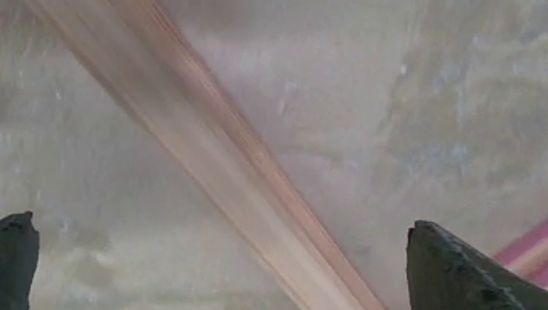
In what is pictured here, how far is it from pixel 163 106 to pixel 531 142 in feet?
0.451

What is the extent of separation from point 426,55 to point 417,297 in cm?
8.8

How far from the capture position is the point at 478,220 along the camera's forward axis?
0.255 metres

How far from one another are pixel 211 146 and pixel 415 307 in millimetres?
71

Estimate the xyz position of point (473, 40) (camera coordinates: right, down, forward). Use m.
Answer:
(0.060, -0.034, 0.207)

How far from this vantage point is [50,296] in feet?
0.664

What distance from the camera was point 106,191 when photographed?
0.621 ft

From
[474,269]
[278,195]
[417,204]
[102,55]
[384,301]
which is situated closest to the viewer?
[474,269]

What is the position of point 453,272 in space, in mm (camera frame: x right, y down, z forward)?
(30, 19, 117)

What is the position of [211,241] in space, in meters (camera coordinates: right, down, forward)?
(-0.019, 0.026, 0.213)

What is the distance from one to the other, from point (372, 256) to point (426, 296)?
0.110m

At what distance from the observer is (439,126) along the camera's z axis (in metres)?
0.221

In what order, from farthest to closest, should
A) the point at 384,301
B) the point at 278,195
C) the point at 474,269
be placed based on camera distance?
the point at 384,301, the point at 278,195, the point at 474,269

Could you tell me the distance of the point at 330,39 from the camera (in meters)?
0.189

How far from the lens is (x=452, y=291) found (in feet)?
0.383

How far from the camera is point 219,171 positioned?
0.190 meters

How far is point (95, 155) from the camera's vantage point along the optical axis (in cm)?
18.2

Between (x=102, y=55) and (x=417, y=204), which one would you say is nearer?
(x=102, y=55)

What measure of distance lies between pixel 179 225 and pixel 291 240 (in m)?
0.034

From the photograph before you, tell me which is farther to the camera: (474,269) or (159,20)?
(159,20)

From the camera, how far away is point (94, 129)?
0.177 m

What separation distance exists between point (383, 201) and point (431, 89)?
42 mm
